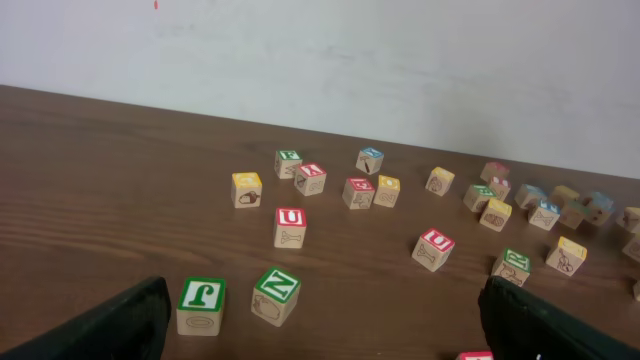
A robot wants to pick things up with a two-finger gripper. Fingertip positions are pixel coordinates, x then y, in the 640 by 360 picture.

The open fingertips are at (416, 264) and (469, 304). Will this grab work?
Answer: No

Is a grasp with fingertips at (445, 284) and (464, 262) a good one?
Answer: No

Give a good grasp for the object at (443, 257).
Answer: [[410, 241], [451, 270]]

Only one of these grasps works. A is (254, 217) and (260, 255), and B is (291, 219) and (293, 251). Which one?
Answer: B

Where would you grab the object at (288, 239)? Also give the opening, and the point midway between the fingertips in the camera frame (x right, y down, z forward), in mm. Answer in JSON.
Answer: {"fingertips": [[263, 233], [311, 235]], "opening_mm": 52, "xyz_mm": [-37, 58, 350]}

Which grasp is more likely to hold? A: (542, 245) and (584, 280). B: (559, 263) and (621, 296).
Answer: A

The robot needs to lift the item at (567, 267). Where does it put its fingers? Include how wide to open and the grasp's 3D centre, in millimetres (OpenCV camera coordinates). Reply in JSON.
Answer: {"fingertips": [[539, 249], [584, 273]], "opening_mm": 53, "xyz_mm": [300, 101, 404]}

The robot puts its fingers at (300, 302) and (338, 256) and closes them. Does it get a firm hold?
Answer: No

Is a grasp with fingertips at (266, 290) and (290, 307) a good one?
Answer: No

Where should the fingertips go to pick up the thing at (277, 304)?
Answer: [[249, 288], [302, 317]]

